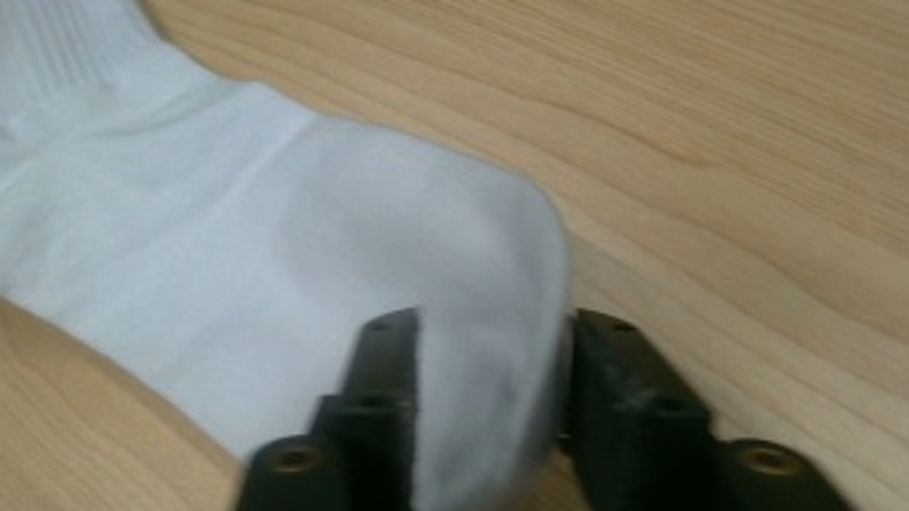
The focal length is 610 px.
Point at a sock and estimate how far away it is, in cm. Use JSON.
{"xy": [207, 221], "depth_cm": 16.0}
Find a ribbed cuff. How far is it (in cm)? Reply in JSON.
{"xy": [12, 49], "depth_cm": 18.9}
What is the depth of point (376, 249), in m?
0.133
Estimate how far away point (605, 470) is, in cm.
8.2
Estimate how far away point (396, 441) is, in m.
0.074
